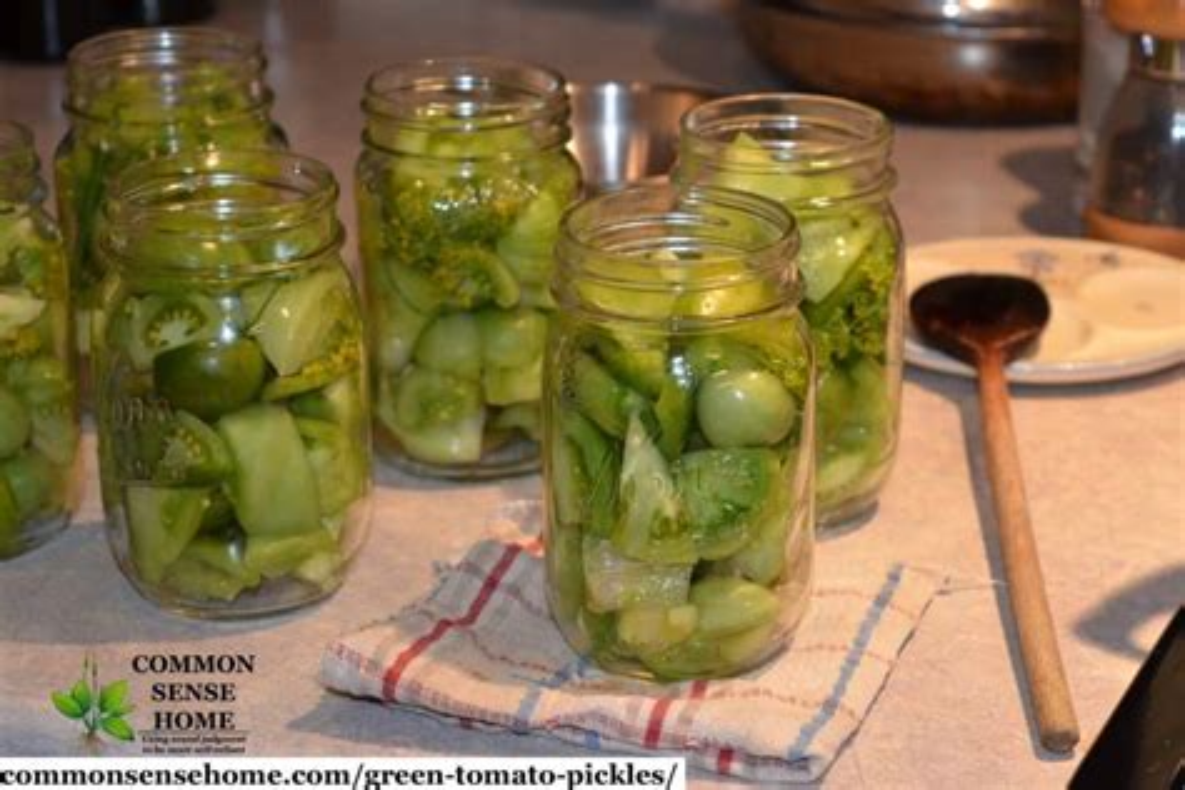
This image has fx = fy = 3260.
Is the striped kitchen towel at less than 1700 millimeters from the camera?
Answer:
yes
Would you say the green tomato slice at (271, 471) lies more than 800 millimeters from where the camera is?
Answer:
yes
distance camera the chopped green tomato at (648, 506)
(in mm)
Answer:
1112
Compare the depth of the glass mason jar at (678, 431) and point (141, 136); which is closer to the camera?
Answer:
glass mason jar at (678, 431)
